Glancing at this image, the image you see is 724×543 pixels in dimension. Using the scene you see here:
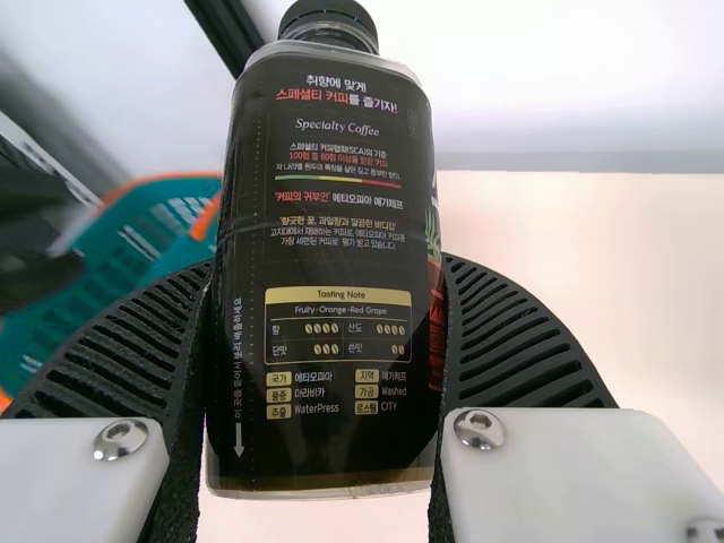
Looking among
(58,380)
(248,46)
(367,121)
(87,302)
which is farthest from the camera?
(87,302)

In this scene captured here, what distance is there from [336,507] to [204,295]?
287 mm

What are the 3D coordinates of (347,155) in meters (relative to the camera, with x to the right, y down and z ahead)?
(-0.003, -0.026, 0.100)

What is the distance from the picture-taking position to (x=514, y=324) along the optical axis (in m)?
0.092

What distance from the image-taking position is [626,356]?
12.26 inches

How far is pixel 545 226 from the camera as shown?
407 millimetres

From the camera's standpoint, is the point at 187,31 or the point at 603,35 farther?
the point at 187,31

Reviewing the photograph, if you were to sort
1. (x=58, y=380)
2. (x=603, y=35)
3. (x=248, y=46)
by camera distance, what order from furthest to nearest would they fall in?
(x=248, y=46) → (x=603, y=35) → (x=58, y=380)

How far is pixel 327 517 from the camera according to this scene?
32.9 centimetres

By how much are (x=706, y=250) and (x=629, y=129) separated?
0.161m

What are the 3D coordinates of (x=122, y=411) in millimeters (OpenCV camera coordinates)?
(-40, 23, 74)

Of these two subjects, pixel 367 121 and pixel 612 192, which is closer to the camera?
pixel 367 121

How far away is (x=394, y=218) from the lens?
0.326 feet

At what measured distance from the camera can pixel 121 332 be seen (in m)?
0.089

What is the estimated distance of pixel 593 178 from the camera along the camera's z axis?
1.372 feet

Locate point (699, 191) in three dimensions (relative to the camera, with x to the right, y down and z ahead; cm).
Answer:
(28.0, -6.6, 36.5)

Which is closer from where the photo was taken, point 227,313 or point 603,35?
point 227,313

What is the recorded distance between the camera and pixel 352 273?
0.306ft

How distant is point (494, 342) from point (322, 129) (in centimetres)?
5.9

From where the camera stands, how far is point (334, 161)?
0.324ft

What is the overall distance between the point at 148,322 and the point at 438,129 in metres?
0.505

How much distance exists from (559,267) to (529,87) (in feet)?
0.644

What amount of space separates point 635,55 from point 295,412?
0.442 m
